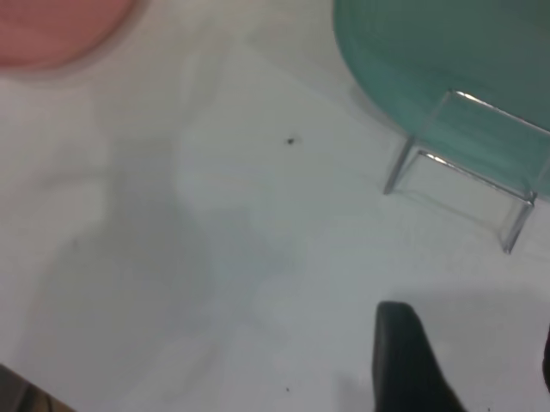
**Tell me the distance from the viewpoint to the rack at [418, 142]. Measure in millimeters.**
Estimated at 346 millimeters.

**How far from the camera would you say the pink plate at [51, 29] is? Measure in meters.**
About 0.430 meters from the camera.

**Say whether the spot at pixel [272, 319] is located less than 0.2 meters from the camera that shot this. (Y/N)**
N

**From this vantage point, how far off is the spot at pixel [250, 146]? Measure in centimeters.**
Looks like 38.6 centimeters.

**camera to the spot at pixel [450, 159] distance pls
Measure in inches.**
Around 13.5 inches.

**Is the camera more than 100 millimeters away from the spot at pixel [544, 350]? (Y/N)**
Y

